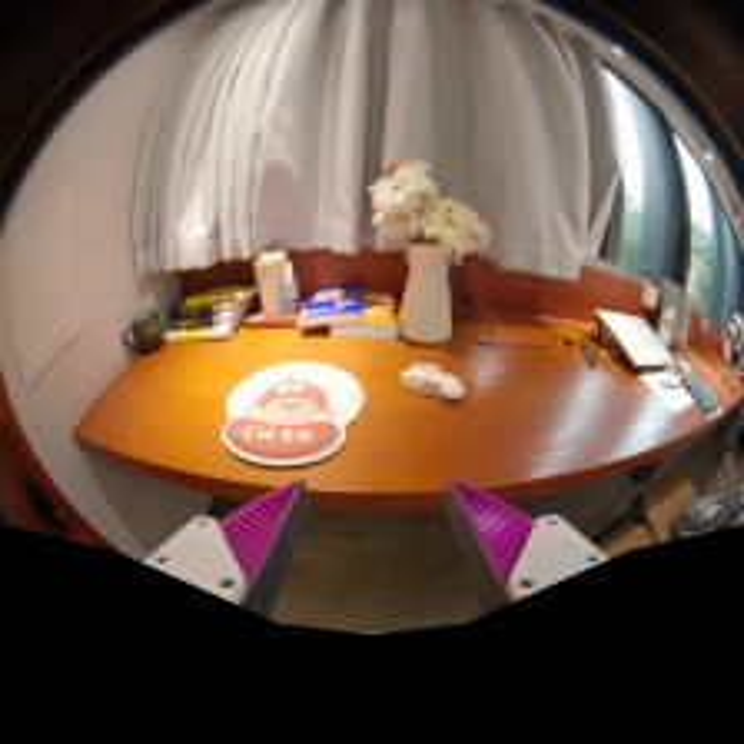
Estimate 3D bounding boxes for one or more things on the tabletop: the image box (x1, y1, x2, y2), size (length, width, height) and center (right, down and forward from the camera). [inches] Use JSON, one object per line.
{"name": "pink cartoon placemat", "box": [223, 362, 365, 465], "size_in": [8.8, 8.8, 0.8], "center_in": [-4.9, 2.0, 17.3]}

